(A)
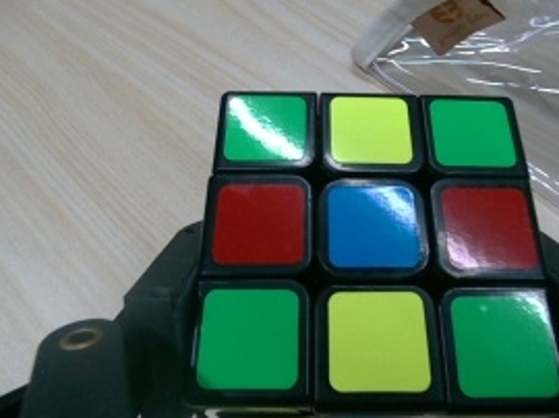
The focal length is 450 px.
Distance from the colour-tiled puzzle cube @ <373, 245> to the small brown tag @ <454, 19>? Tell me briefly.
Around 5.1 inches.
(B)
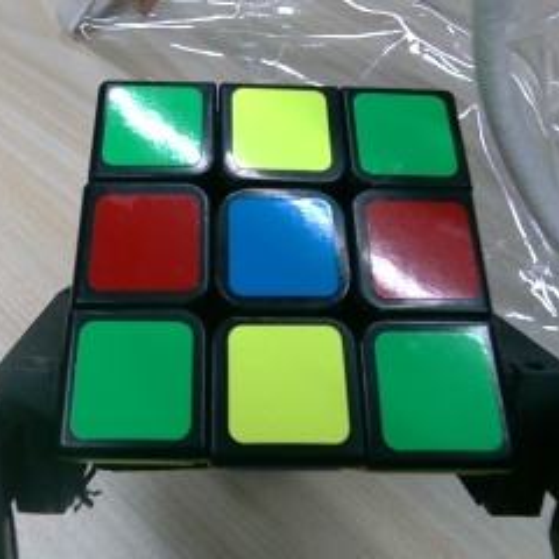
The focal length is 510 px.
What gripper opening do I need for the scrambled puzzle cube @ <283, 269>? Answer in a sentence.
My estimate is 2.1 inches.
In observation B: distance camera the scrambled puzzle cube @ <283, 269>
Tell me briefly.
2.5 inches or so.
